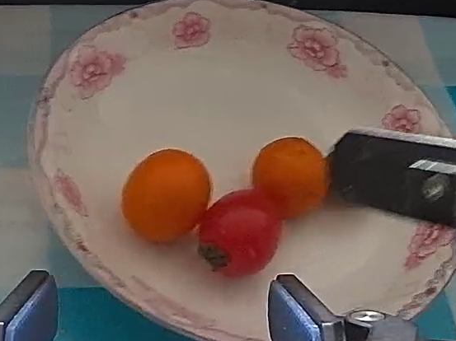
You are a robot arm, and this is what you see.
1. I need the width of the orange fruit located at 166,193.
Around 3.6 centimetres.
2. Tell me the distance from the camera to the flowered plate.
Around 29.5 centimetres.
3. depth from camera for the orange fruit located at 166,193
Around 22.3 centimetres.
4. How far is the orange fruit located at 166,193 located from the flowered plate located at 211,78?
Around 9.0 centimetres.
